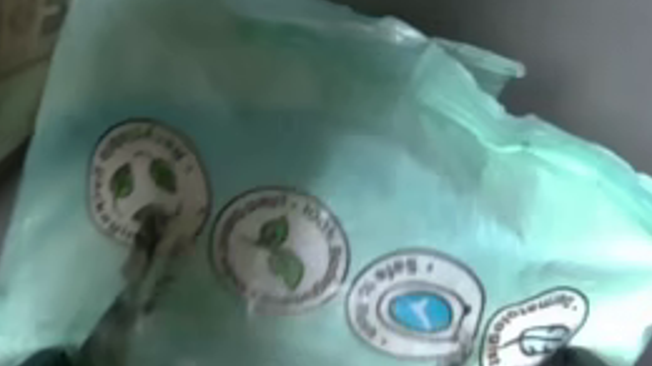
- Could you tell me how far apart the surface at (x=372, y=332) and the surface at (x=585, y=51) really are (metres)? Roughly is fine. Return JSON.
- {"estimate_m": 0.04}
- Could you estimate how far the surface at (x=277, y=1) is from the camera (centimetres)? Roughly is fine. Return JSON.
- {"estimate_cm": 9}
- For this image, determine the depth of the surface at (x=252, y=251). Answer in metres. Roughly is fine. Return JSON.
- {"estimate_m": 0.09}
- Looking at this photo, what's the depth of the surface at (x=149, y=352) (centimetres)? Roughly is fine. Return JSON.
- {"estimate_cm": 9}
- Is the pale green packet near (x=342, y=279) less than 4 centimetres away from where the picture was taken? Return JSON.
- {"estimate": false}
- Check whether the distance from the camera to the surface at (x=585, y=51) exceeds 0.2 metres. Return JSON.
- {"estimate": false}
